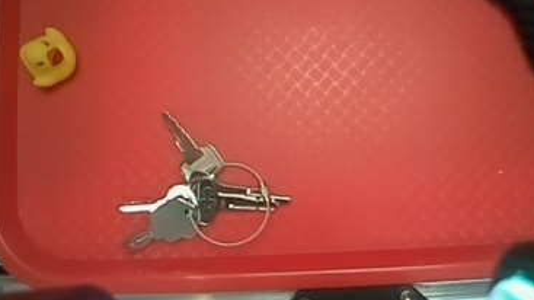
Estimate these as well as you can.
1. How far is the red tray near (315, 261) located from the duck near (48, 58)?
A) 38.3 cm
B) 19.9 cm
B) 19.9 cm
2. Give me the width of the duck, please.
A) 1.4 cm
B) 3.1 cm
B) 3.1 cm
